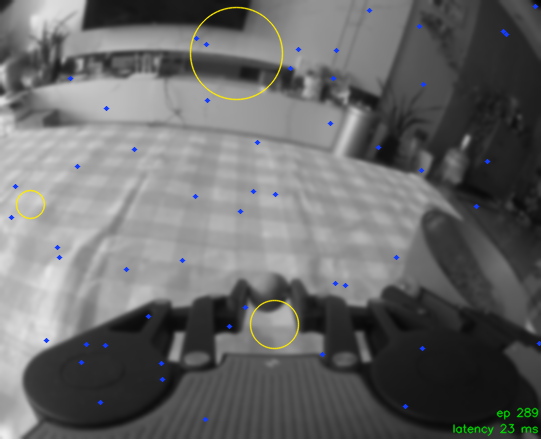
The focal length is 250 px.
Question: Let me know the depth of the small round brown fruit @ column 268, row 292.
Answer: 13.6 centimetres

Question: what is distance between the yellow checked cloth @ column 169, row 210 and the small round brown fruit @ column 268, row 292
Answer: 19.7 centimetres

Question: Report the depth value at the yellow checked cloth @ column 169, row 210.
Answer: 28.3 centimetres

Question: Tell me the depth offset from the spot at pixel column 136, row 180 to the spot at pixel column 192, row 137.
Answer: 13.8 centimetres

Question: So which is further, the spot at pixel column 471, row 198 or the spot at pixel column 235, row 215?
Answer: The spot at pixel column 471, row 198

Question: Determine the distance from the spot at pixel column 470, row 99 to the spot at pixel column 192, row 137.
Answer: 279.4 centimetres

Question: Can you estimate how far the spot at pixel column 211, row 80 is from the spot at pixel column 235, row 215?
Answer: 152.5 centimetres

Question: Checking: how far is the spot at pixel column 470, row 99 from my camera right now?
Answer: 173.4 centimetres

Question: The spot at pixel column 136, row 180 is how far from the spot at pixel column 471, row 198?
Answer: 303.7 centimetres

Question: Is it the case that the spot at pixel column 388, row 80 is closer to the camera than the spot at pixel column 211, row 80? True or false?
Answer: False

